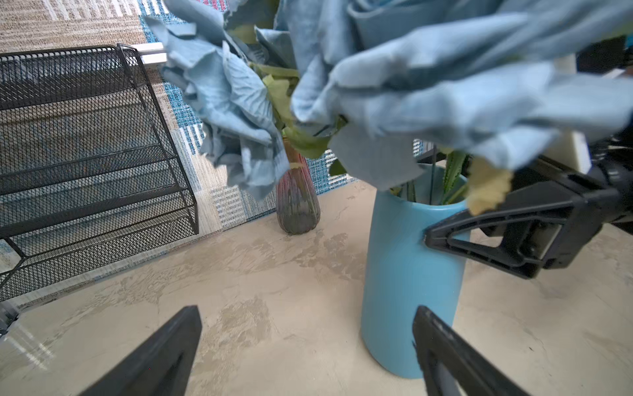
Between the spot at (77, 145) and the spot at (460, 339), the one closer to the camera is the spot at (460, 339).
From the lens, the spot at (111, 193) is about 462 mm away.
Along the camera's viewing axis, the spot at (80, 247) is 447 mm out.
